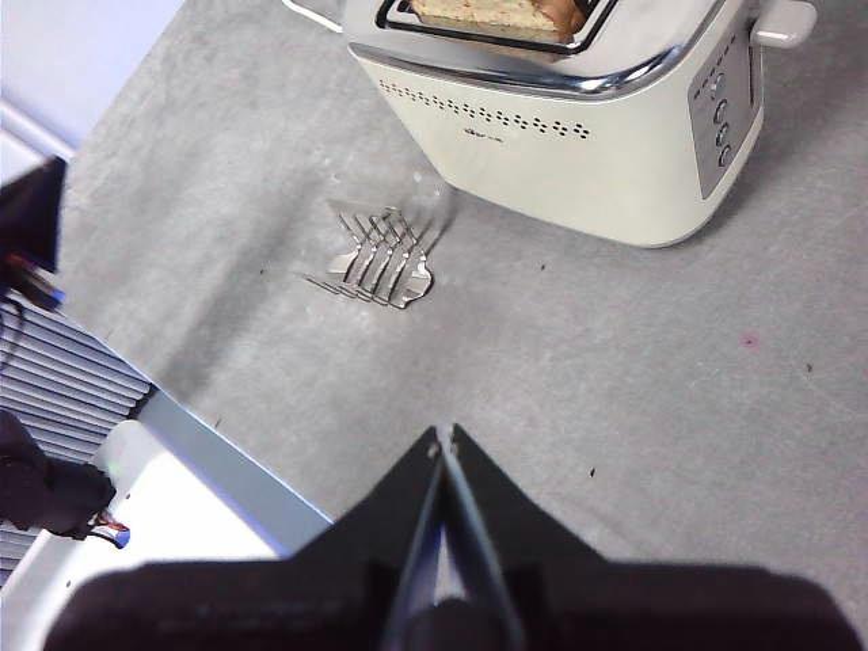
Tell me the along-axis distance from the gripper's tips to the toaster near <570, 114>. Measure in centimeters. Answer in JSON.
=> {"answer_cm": 23.9}
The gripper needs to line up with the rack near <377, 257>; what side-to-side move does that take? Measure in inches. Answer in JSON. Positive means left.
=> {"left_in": 2.4}
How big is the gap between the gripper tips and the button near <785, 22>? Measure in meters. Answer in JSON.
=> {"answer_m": 0.324}
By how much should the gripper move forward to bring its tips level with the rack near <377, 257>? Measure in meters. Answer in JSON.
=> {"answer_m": 0.432}
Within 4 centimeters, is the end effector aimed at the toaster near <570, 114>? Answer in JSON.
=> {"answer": false}
